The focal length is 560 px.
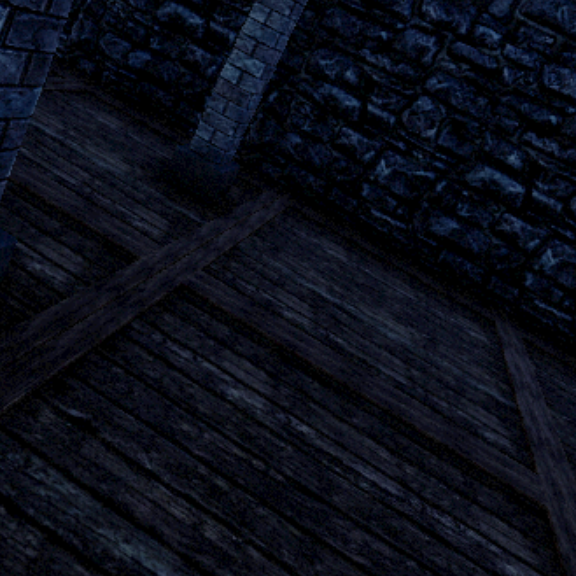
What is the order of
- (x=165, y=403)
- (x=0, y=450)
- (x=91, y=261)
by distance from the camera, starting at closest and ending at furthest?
1. (x=0, y=450)
2. (x=165, y=403)
3. (x=91, y=261)

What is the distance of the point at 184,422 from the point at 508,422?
2784mm

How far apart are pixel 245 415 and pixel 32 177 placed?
8.06 feet

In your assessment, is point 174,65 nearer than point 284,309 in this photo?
No

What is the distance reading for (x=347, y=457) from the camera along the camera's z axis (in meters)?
3.22

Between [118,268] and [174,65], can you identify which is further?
[174,65]

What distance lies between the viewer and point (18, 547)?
2.00m

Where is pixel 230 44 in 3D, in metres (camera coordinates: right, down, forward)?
(-0.77, -3.21, 6.93)

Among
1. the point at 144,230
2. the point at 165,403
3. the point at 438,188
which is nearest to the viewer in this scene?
the point at 165,403

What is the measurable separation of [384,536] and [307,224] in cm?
398

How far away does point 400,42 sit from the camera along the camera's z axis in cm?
642

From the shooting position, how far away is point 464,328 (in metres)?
5.89

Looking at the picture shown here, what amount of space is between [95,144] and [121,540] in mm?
4155

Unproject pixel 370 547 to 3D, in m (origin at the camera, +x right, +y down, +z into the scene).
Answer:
(0.36, 1.12, 2.77)

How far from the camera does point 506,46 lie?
6.30 metres

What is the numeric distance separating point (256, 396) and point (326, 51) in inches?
193

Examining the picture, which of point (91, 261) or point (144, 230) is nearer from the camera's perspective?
point (91, 261)

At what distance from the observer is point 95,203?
14.2 feet

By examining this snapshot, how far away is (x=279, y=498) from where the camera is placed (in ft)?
8.98

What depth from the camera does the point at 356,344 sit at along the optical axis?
4418 millimetres

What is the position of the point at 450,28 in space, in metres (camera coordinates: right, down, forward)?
(1.97, -3.14, 6.35)

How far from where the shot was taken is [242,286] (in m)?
4.32

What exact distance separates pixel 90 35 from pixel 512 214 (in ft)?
19.8
